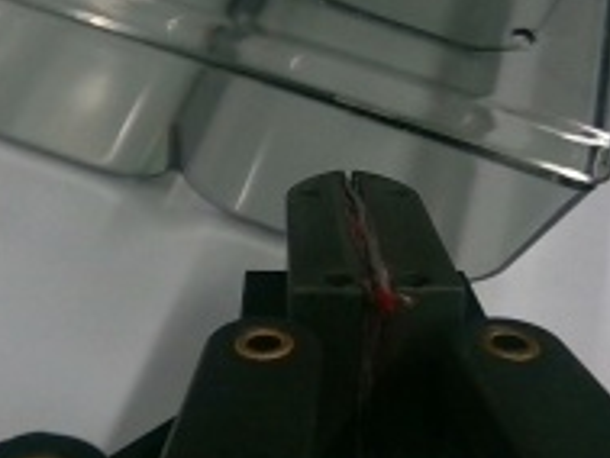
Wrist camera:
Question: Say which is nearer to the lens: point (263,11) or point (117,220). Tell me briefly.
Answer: Between point (117,220) and point (263,11), the nearer to the camera turns out to be point (117,220).

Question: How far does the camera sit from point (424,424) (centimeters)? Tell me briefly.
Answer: Point (424,424) appears at a camera distance of 7.9 cm.

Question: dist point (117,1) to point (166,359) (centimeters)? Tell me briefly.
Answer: The vector from point (117,1) to point (166,359) has a length of 6.0 cm.

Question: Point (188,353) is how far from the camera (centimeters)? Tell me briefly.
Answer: The distance between the lens and point (188,353) is 12.3 cm.

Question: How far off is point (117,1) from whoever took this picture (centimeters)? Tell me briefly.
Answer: From the viewpoint of this photo, point (117,1) is 9.6 cm away.

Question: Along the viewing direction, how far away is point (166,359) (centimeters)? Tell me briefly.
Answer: The camera is separated from point (166,359) by 12.2 cm.

